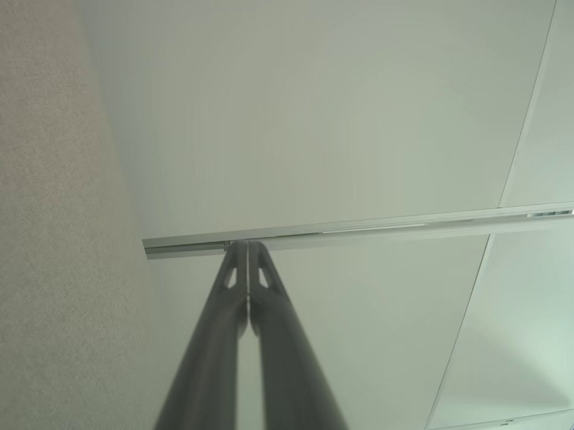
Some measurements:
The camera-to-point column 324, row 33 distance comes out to 0.620 metres.
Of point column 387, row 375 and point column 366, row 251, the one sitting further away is point column 387, row 375.
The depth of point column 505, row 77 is 0.707 metres.
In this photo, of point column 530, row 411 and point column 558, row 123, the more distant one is point column 530, row 411.
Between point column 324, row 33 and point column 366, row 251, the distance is 0.565 metres.
